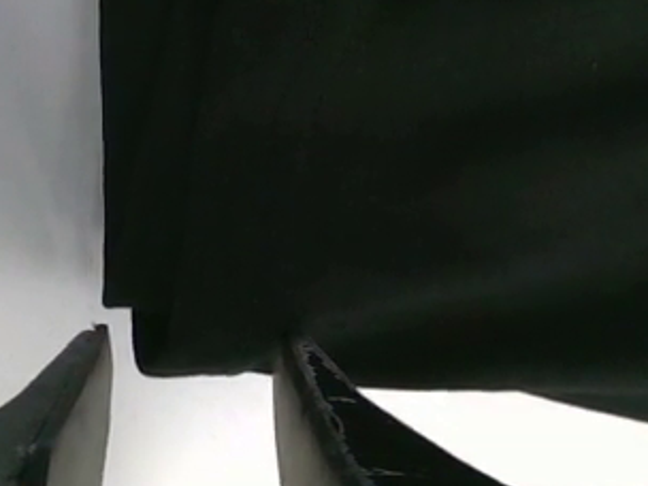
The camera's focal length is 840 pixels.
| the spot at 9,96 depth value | 14.0 centimetres |
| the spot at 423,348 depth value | 16.7 centimetres |
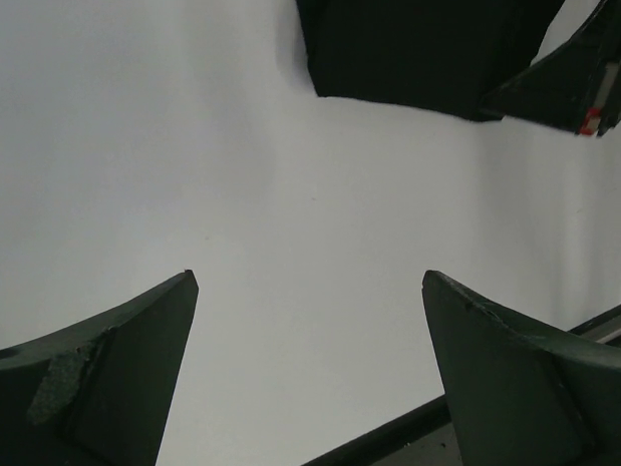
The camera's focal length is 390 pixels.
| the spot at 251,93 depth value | 26.5 centimetres |
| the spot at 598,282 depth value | 49.3 centimetres |
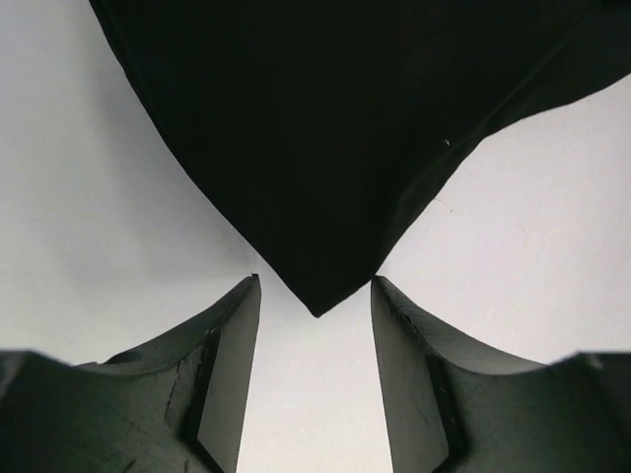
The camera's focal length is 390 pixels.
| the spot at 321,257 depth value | 15.7 centimetres |
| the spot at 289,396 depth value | 19.1 centimetres |
